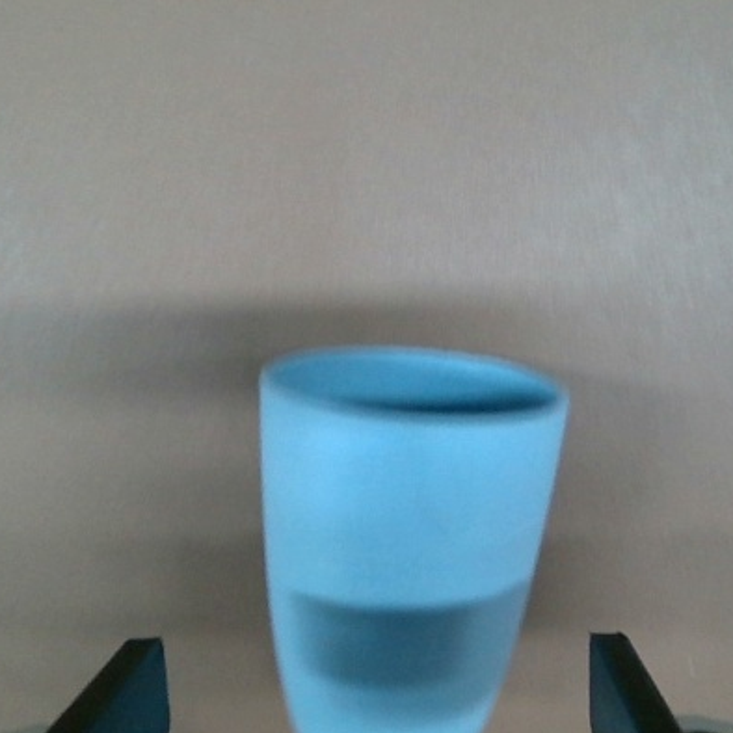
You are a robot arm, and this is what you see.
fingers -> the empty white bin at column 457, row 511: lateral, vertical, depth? can't see any empty white bin
